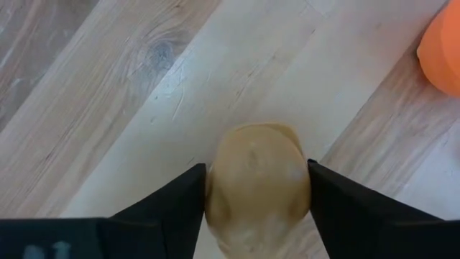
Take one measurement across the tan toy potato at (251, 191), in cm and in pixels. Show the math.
Real size: about 4.2 cm
Opposite edges: (206, 191), (310, 191)
Apparent size = 310 - 206 = 104 px
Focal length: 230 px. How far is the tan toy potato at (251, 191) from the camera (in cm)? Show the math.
Distance from the camera = focal length * real size / apparent size = 230 * 4.2 / 104 = 9.3 cm
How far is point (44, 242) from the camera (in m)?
0.04
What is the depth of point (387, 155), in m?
0.12
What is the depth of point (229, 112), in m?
0.12
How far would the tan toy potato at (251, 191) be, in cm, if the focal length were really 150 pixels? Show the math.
Distance from the camera = focal length * real size / apparent size = 150 * 4.2 / 104 = 6.1 cm
